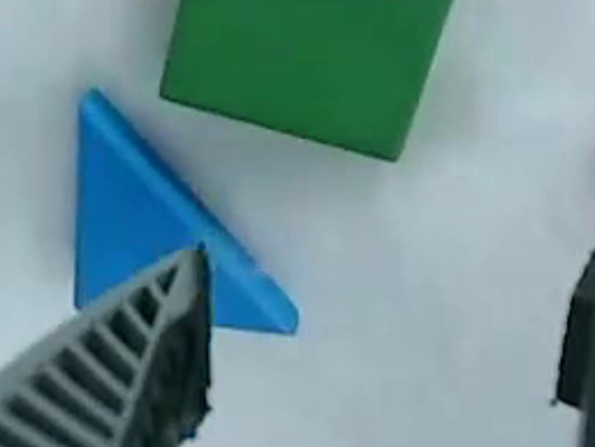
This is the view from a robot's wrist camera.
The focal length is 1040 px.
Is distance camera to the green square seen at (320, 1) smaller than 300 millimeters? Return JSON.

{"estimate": true}

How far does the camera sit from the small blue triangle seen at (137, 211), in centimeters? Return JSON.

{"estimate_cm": 15.4}

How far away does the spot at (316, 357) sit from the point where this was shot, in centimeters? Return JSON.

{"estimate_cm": 17.2}

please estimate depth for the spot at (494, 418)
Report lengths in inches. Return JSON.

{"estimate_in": 6.9}

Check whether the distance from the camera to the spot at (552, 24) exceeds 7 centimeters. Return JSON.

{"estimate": true}

